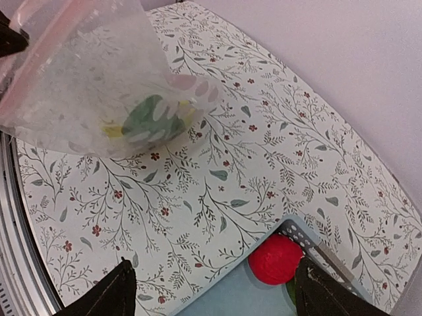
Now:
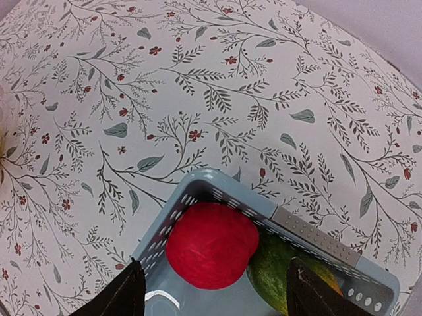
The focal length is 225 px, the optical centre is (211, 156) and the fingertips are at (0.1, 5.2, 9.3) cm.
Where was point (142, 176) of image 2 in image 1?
[232, 210]
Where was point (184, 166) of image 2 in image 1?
[261, 212]
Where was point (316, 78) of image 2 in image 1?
[344, 179]
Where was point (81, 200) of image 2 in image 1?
[180, 212]
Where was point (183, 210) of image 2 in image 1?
[268, 236]
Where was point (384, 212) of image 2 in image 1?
[366, 270]
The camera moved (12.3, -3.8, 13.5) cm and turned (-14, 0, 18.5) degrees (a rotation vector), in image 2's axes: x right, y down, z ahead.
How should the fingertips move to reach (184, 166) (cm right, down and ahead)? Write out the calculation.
Same point in image 1: (261, 212)
Lens distortion: small
Without the rotation = (261, 212) rotated by (14, 0, -18.5) degrees = (266, 139)
Disparity in x = 266 - 184 = 82 px
Pixels from centre = 266 - 211 = 55 px
Depth = (focal length × move right - pixels from centre × move ahead) / disparity = (225 × 12.3 - 55 × 13.5) / 82 = (2767.5 - 742.5) / 82 = 2025 / 82 = 24.7 cm
Right of the camera = (x - centre x) × depth / focal length = (184 - 211) × 24.7 / 225 = -3.0 cm
Down from the camera = (y - centre y) × depth / focal length = (166 - 156) × 24.7 / 225 = 1.1 cm
Offset = (right, down, depth) - fingertips = (-3.0, 1.1, 24.7) - (0.1, 5.2, 9.3) = (-3.1, -4.1, 15.4) cm
Would closing now pinch that exact spot? no
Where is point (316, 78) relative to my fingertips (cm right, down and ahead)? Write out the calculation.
Same point in image 1: (344, 179)
Lens distortion: too large to triangulate
Depth by eye ≈ 26.3 cm
Right of the camera ≈ 13.8 cm
Down from the camera ≈ -10.3 cm
Offset = (right, down, depth) - fingertips = (13.8, -10.3, 26.3) - (0.1, 5.2, 9.3) = (13.7, -15.5, 17.0) cm
Would closing now pinch that exact spot? no
